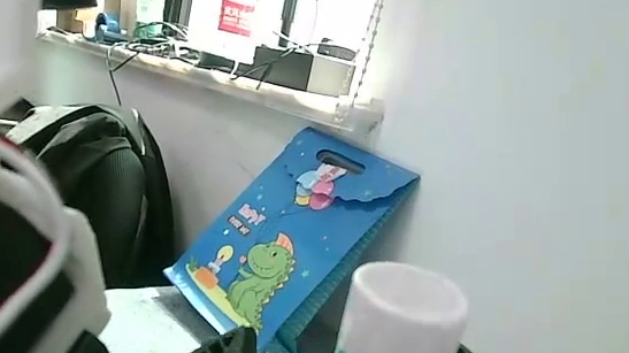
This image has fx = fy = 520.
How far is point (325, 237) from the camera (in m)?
0.557
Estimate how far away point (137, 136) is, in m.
0.842
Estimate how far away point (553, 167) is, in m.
0.448
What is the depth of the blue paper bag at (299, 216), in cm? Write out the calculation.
Physical size ≈ 26.6 cm
Edges: (219, 330), (351, 145)
Size in the image = √((351 - 219)² + (330 - 145)²) = 227 px
Depth = focal length · physical size / size in the image = 520 · 26.6 / 227 = 60.9 cm
